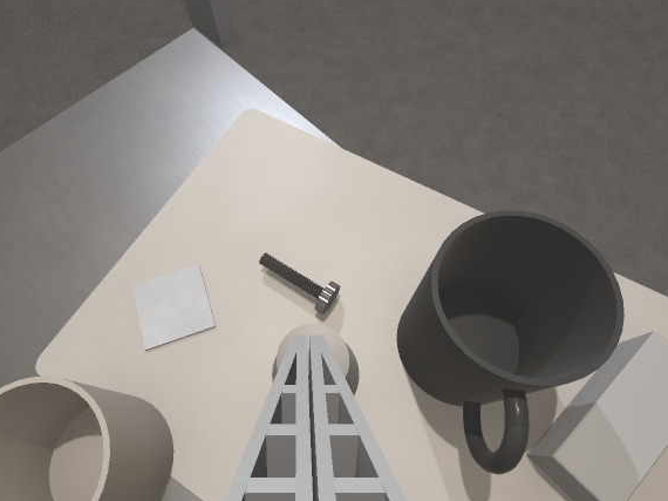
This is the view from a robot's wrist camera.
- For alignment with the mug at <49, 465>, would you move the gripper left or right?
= left
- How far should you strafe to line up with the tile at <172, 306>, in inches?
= left: 3.8
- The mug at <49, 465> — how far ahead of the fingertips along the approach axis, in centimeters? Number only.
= 10.7
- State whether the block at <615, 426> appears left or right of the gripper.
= right
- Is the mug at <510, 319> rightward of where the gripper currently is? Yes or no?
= Yes.
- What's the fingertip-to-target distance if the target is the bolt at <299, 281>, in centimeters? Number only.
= 19.2
